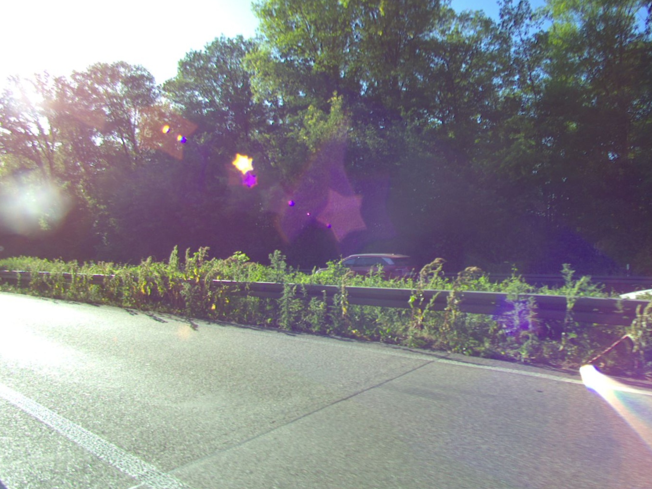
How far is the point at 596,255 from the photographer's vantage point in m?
22.5

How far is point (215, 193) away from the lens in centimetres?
3925

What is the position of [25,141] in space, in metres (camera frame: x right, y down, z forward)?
(-40.97, -13.72, 69.26)

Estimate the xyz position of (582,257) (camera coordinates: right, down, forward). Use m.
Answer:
(12.87, 0.64, 23.00)

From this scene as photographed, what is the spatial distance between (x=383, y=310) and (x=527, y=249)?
19.5 metres

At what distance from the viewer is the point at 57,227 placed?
188ft

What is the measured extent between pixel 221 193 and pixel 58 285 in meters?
23.1

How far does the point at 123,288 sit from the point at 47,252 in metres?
55.4

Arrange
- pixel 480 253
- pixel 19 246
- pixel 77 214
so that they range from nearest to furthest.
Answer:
pixel 480 253 → pixel 77 214 → pixel 19 246

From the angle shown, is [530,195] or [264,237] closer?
[530,195]

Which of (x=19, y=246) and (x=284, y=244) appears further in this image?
(x=19, y=246)

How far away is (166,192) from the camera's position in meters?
42.5

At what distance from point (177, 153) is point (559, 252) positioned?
118ft

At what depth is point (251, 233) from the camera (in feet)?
128

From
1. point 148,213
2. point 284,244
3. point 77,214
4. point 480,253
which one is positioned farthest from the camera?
point 77,214

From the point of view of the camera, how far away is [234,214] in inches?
1435

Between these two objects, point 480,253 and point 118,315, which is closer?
point 118,315

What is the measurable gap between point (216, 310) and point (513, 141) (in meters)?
21.2

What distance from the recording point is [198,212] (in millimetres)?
40714

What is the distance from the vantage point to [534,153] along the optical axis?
2431 centimetres

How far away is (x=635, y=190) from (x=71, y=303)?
26.4 metres

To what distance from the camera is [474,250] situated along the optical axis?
26.1 metres

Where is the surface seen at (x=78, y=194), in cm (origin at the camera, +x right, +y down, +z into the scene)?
(-3247, -650, 6623)
